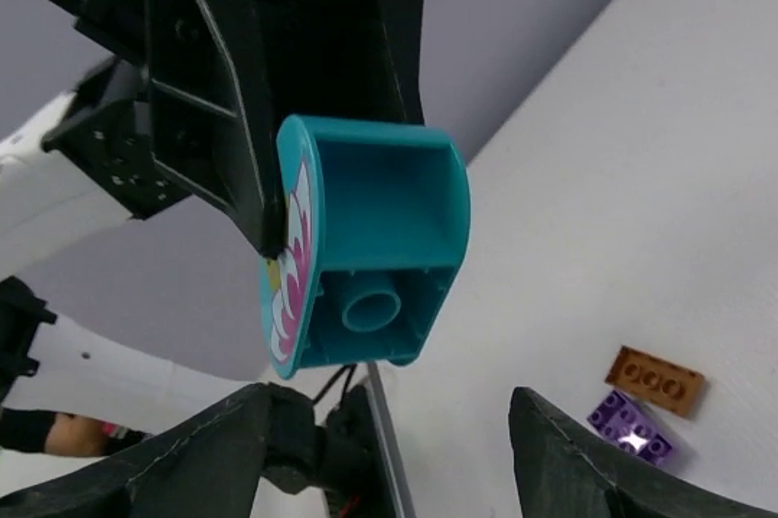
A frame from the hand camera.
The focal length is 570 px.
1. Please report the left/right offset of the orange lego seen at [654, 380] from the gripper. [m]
right 0.175
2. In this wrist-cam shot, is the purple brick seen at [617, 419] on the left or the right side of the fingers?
right
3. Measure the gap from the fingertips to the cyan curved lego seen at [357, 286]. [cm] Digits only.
4.2
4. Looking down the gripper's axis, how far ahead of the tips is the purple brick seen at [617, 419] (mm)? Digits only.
120
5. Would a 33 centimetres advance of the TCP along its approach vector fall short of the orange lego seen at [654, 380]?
No.
